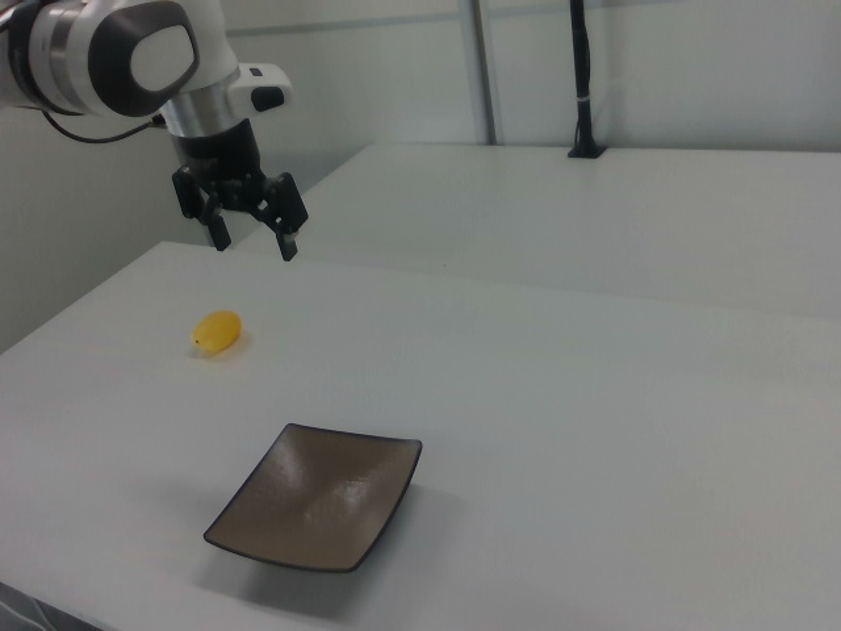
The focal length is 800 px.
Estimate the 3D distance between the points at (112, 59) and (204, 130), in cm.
13.9
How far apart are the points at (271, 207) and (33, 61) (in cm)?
27.3
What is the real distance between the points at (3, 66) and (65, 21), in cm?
7.6
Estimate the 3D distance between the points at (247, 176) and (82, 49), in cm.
22.4
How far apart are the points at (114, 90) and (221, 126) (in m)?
0.14
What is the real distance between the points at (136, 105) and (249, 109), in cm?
13.6
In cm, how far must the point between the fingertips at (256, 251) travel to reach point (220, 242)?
4.5
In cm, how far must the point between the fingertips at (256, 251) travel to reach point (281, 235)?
6.1
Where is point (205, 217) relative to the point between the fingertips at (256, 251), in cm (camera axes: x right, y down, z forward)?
-5.3, -3.7, -2.2
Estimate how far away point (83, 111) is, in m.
0.69
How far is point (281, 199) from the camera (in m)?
0.83
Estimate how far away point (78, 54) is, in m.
0.65
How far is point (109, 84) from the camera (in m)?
0.65
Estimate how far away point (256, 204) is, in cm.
86.0
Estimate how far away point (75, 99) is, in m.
0.68
